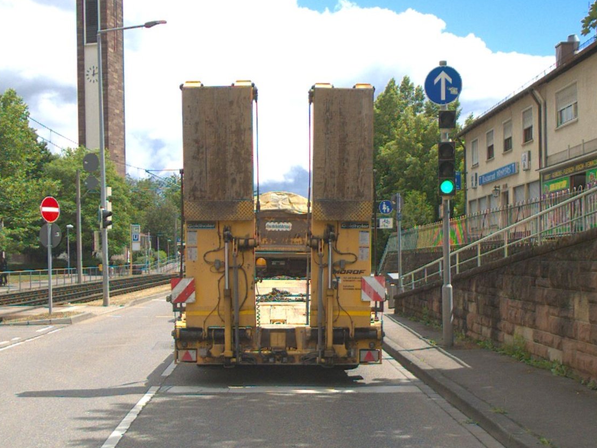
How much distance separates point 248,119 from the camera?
1001 cm

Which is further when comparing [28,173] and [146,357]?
[28,173]

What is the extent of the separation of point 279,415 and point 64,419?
207 centimetres

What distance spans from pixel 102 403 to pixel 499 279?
6.29 meters

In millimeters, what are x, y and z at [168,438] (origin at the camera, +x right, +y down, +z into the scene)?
(-1102, 1731, 7328)

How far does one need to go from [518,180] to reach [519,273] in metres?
28.3

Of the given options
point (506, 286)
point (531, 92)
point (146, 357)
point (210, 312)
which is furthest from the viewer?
point (531, 92)

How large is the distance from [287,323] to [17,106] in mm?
43592

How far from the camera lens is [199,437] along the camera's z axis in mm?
7418

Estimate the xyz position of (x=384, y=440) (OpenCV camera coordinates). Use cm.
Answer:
(73, 176, 743)

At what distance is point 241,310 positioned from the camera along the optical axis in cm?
1003

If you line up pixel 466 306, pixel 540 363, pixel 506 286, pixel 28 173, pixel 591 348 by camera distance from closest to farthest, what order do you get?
pixel 591 348, pixel 540 363, pixel 506 286, pixel 466 306, pixel 28 173

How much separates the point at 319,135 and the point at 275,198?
1143 cm

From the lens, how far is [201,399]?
949 cm

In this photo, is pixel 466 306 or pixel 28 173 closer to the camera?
pixel 466 306

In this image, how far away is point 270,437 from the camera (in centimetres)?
732

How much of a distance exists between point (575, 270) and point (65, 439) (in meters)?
5.74

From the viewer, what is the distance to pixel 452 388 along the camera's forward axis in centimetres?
959

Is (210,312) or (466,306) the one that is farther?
(466,306)

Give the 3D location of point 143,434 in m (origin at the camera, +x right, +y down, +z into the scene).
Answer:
(-1.35, 1.76, 7.57)

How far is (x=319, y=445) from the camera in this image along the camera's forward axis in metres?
7.12

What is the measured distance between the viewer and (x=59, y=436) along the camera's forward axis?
746 centimetres

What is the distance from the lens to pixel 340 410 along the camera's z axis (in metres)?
8.85
